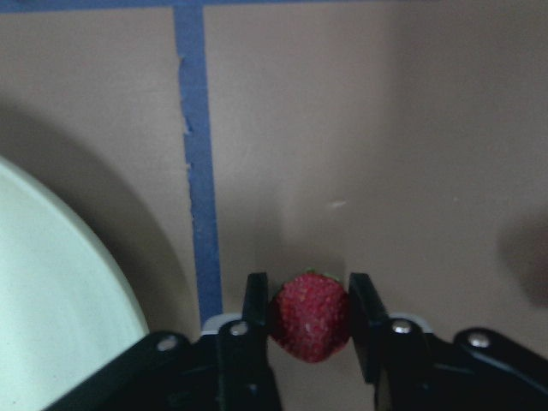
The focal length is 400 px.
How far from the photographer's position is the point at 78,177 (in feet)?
0.484

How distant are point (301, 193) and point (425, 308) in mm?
68

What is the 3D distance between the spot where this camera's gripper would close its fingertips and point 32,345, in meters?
0.115

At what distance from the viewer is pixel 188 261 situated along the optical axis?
0.512 feet

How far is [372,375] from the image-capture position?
0.122m

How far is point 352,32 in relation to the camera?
130mm

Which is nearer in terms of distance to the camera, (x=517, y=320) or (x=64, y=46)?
(x=64, y=46)

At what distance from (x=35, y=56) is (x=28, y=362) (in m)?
0.123

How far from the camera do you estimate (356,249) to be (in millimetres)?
153

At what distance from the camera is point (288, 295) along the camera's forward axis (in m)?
0.143

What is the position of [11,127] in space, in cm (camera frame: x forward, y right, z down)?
(14.3, -9.7, -2.8)

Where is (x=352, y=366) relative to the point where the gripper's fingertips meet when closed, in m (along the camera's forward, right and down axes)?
(0.009, 0.019, 0.030)

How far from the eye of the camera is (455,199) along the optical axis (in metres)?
0.146

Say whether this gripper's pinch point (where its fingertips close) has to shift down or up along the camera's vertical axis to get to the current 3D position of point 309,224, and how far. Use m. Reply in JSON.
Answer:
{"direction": "up", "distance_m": 0.031}

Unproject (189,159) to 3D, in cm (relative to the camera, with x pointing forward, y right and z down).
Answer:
(14.5, -3.3, -1.6)

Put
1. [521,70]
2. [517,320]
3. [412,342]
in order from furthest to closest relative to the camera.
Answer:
[517,320], [521,70], [412,342]

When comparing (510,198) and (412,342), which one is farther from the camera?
(510,198)

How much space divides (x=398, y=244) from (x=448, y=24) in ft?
0.254

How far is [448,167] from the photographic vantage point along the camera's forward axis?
0.142 metres

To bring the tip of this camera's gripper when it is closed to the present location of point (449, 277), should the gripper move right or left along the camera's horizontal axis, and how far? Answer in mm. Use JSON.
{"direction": "right", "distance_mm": 54}

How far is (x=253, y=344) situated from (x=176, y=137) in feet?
0.252

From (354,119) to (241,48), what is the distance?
0.045 meters

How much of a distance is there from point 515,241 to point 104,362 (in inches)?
6.63

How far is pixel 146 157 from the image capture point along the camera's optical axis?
145 millimetres

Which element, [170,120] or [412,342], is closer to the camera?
[412,342]

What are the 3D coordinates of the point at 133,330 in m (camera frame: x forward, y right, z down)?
(0.142, -0.053, 0.045)

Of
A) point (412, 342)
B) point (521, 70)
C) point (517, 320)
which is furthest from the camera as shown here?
point (517, 320)
